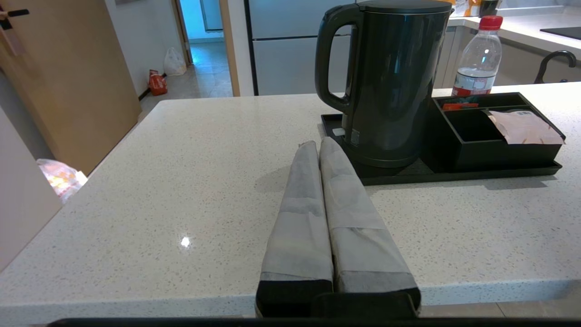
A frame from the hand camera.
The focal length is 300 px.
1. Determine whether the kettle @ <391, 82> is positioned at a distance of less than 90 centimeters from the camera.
yes
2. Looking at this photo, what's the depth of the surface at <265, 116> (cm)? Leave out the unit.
70.0
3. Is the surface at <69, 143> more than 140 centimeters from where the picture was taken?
yes
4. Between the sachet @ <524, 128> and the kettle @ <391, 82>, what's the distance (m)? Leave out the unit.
0.231
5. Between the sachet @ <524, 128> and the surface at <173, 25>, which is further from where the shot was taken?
surface at <173, 25>
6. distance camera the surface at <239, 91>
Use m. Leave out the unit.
2.127
